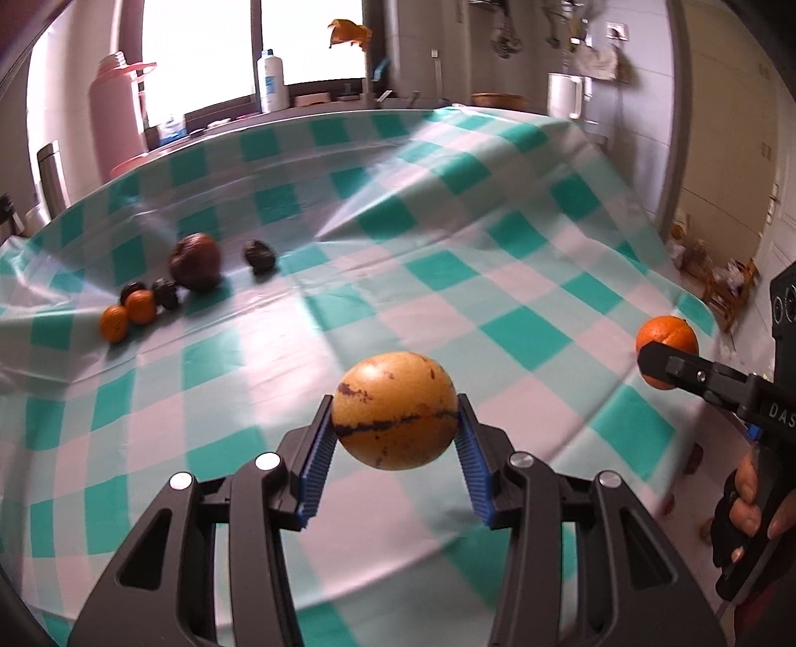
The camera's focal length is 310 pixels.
Query: hey, quick one: if someone slid the white bottle over to the dark red apple, would it be getting closer to the camera or farther from it?
a) farther
b) closer
Result: b
Query: Given that the round yellow fruit at [393, 406] won't move, must the white bottle go left or right to reach it?
a) left
b) right
Result: b
Query: Compared with the dark red apple, is the round yellow fruit at [393, 406] on the right or the left in the picture?
a) left
b) right
Result: b
Query: Is the width of the round yellow fruit at [393, 406] larger than 0.8 in?
a) No
b) Yes
Result: b
Query: Toward the round yellow fruit at [393, 406]: does the white bottle go closer to the camera or farther from the camera?
a) closer
b) farther
Result: a
